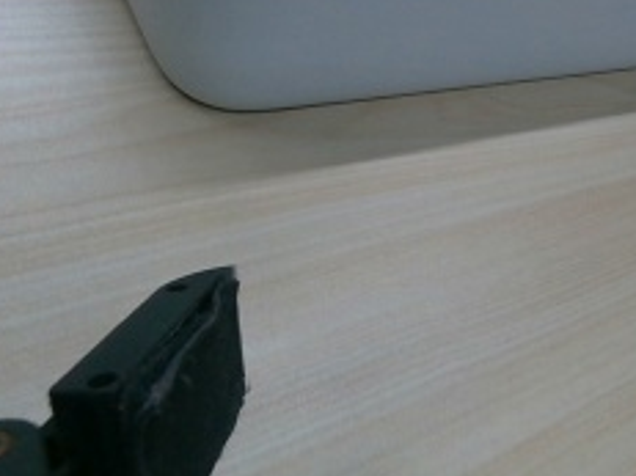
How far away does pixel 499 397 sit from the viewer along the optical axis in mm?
187

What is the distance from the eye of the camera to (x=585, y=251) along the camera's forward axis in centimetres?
23.7

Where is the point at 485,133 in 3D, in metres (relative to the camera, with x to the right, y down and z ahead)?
(0.077, -0.048, 0.267)

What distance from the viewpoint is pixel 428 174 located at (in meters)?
0.242

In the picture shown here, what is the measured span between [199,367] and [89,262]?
11.3cm

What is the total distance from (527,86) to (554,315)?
0.139 metres

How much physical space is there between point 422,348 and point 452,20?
13.0 cm

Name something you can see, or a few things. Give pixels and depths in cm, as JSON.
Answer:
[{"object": "box", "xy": [408, 9], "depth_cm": 21.8}]

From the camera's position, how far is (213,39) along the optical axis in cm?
20.5

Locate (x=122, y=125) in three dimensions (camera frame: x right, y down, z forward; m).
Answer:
(-0.065, -0.038, 0.219)

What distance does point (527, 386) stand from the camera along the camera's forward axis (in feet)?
0.629

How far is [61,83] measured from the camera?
0.223 m

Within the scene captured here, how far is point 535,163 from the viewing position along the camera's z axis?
264mm

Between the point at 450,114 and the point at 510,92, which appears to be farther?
the point at 510,92

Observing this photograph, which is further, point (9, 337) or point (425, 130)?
point (425, 130)

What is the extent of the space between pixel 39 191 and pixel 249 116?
77mm

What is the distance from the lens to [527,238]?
0.234 metres

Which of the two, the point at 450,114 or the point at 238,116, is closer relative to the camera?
the point at 238,116
